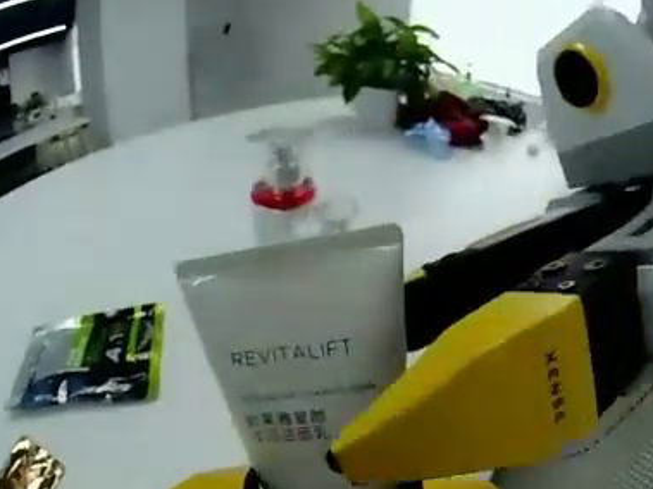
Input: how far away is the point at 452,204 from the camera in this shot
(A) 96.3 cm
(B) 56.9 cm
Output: B
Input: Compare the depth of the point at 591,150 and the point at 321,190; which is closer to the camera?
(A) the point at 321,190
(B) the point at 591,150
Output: B
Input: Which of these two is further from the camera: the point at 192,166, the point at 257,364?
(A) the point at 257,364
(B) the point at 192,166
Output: B
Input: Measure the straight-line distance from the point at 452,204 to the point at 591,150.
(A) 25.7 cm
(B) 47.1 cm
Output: B
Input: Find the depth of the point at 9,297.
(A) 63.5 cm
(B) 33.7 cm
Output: B
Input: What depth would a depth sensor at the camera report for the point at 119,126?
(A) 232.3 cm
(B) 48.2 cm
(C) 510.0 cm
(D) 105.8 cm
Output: A
